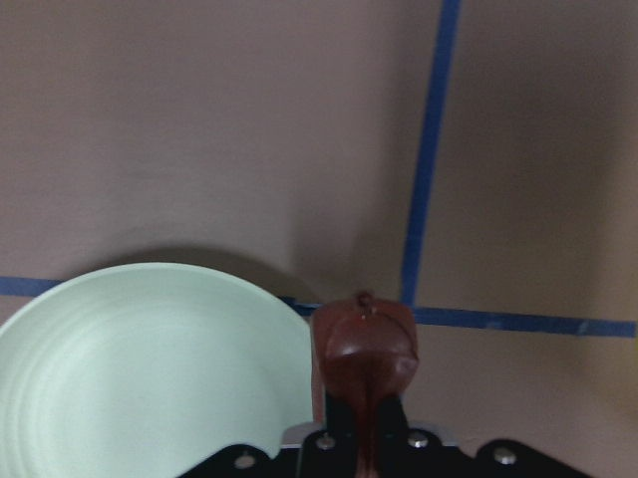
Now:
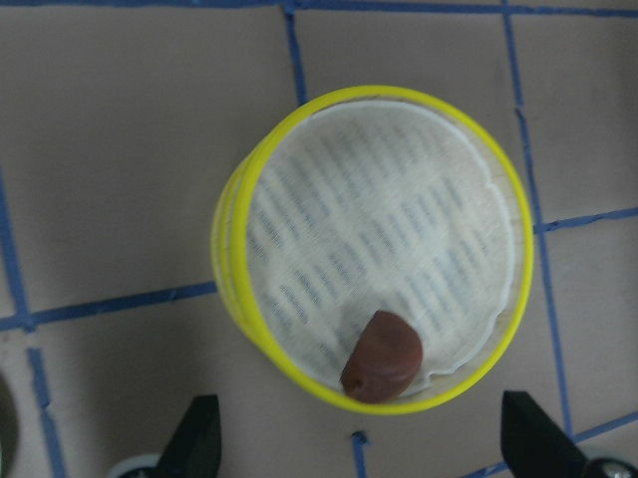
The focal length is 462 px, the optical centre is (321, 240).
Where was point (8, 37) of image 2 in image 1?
out of view
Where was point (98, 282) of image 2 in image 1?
[509, 288]
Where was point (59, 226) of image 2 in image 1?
[486, 203]
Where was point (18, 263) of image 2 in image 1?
[427, 240]
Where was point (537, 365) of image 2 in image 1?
out of view
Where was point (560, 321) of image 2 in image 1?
out of view
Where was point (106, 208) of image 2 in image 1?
[548, 192]
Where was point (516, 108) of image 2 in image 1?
out of view
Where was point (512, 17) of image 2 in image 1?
out of view
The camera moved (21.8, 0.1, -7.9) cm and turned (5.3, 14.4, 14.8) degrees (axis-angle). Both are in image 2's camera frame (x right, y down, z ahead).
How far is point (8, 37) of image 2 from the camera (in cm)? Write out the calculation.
Match in image 1: out of view, so can't triangulate
Depth ≈ 33.7 cm
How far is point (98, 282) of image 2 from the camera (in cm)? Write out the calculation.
Match in image 1: (509, 288)
Lens distortion: small
Without the rotation = (509, 288) rotated by (-5.3, -14.4, -14.8) degrees = (397, 294)
Shift in x = 397 - 98 = 299 px
Pixels from centre = 397 - 321 = 76 px
Depth = (focal length * move right - pixels from centre * move ahead) / shift = (462 * 21.8 - 76 * (-7.9)) / 299 = (10071.6 - (-600.4)) / 299 = 10672 / 299 = 35.7 cm
